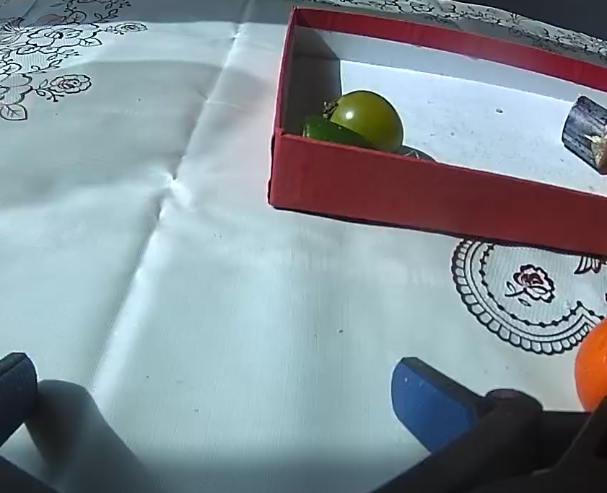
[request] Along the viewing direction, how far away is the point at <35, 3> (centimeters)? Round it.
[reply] Approx. 41 cm.
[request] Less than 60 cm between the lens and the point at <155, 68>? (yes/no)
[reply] Yes.
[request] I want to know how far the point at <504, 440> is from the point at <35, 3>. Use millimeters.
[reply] Approx. 497 mm.
